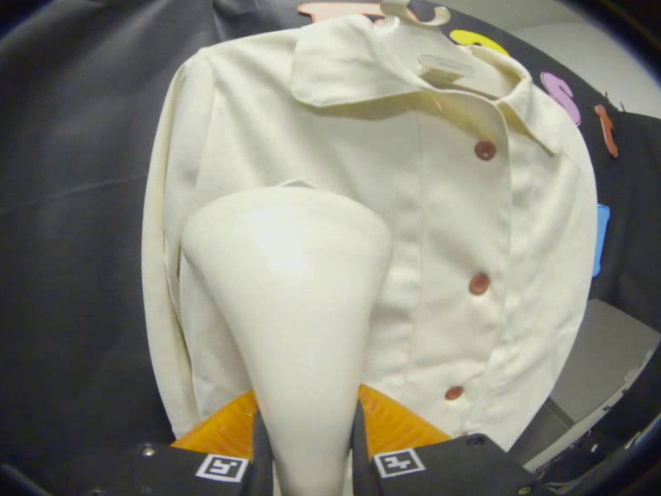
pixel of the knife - Knife not found
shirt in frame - Yep
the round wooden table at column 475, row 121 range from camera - Not found
